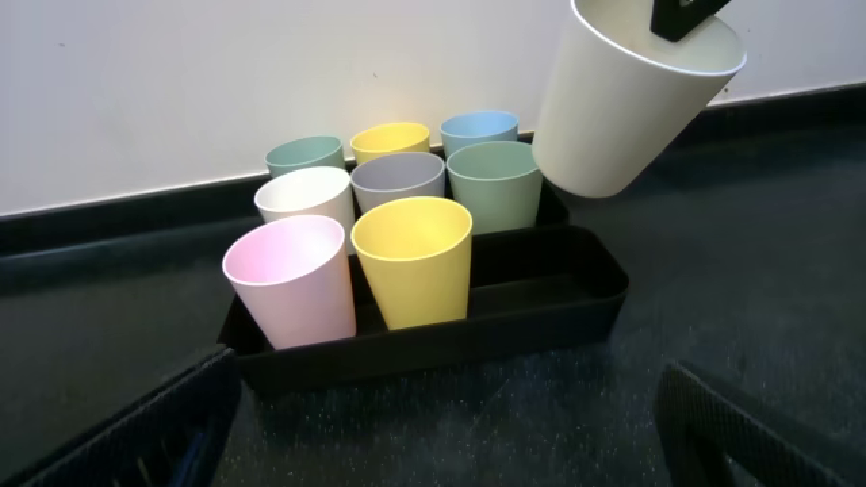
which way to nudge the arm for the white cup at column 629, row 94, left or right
Right
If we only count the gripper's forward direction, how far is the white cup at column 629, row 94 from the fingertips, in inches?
5 inches
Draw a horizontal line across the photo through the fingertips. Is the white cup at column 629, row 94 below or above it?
Above
